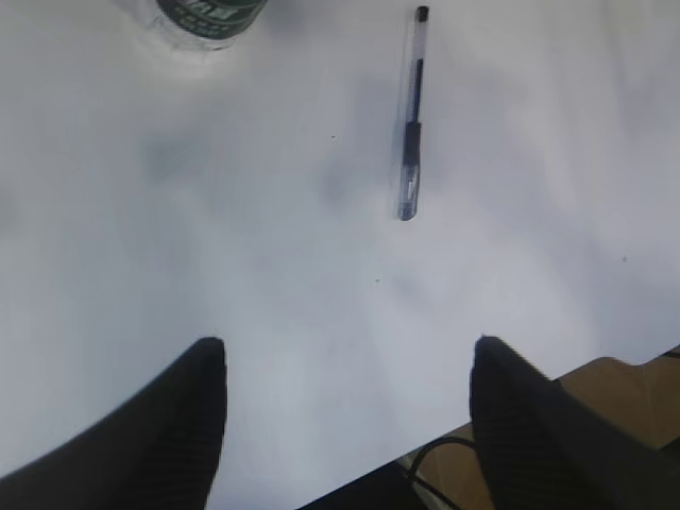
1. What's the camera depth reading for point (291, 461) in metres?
0.314m
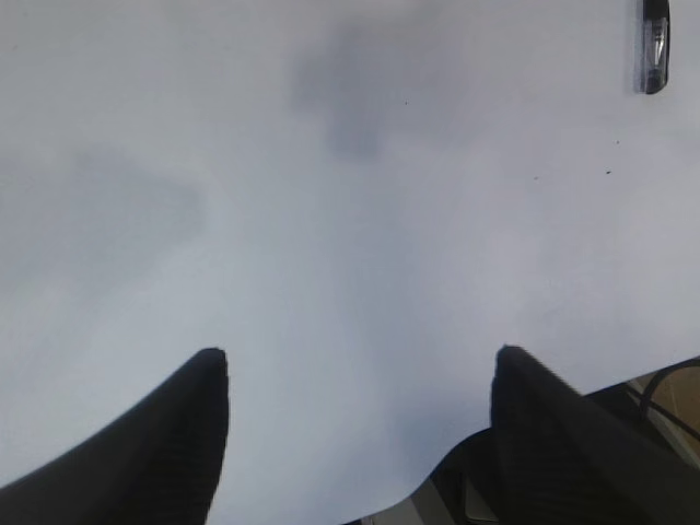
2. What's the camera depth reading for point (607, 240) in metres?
0.298m
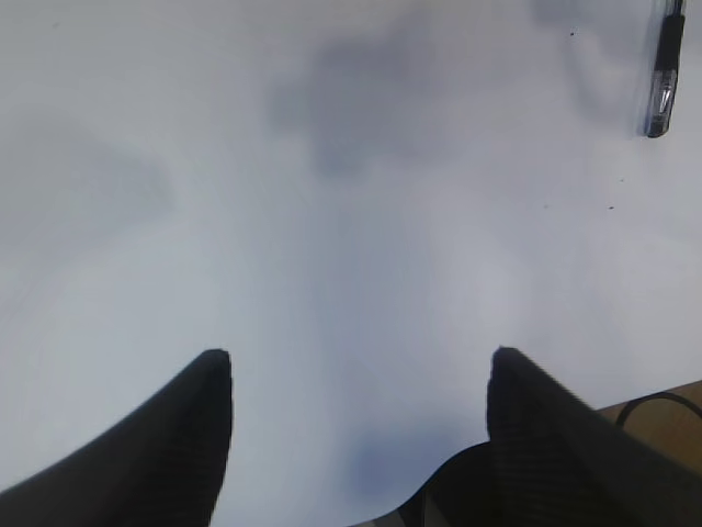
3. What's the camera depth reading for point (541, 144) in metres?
0.299m
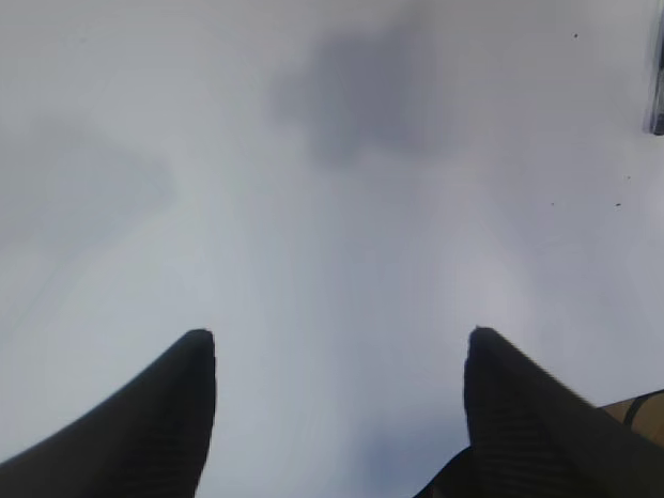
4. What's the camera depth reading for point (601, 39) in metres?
0.294m
